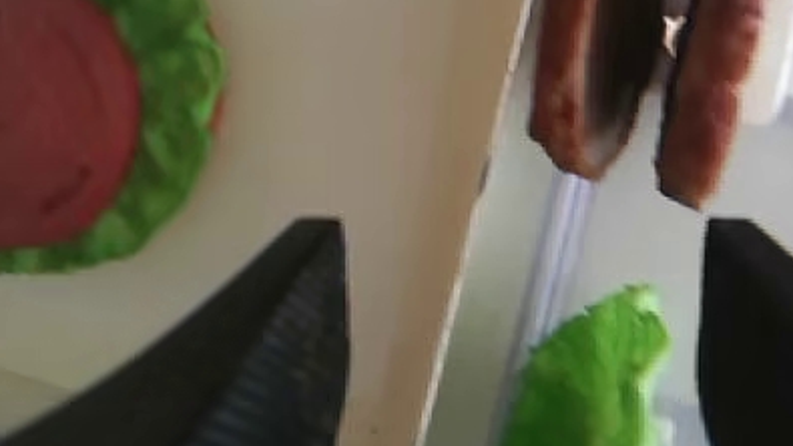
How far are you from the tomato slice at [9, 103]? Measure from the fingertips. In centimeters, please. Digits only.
23.5
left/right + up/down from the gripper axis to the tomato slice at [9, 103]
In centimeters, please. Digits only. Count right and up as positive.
-15.4, -4.8
